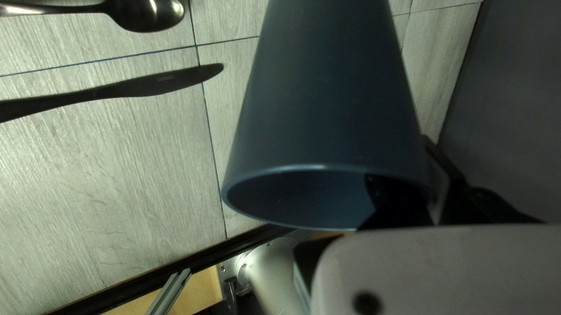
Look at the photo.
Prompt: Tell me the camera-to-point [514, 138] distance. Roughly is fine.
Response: 519 mm

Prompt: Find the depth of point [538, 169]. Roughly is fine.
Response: 497 mm

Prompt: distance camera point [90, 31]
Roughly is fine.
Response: 276 mm

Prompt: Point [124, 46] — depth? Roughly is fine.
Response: 295 mm

